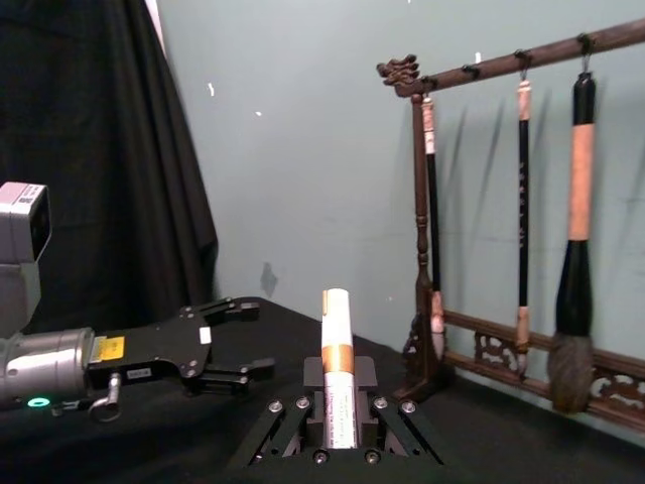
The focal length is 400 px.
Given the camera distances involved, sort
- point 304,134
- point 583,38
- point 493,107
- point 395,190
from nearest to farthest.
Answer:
point 583,38 < point 493,107 < point 395,190 < point 304,134

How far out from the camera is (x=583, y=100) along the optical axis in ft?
0.882

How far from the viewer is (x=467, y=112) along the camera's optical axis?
16.32 inches

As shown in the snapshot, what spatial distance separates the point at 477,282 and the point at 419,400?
14.5 cm

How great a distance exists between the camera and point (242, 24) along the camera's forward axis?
717mm

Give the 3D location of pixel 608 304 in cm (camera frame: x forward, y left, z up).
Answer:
(34.3, -25.2, -5.4)

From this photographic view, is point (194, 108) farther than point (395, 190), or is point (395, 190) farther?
point (194, 108)

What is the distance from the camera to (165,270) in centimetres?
94.6

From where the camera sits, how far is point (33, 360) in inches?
11.84

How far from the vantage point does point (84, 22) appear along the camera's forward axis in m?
0.844

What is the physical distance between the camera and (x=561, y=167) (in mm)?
354

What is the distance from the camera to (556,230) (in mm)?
367

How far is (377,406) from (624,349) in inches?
12.53

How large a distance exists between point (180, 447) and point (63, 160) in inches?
28.29

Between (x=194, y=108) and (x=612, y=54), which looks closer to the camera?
(x=612, y=54)

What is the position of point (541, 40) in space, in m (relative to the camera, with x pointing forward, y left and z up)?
(0.352, -0.198, 0.180)

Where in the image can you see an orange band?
(338, 357)

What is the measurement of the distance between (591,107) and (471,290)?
23.6 centimetres
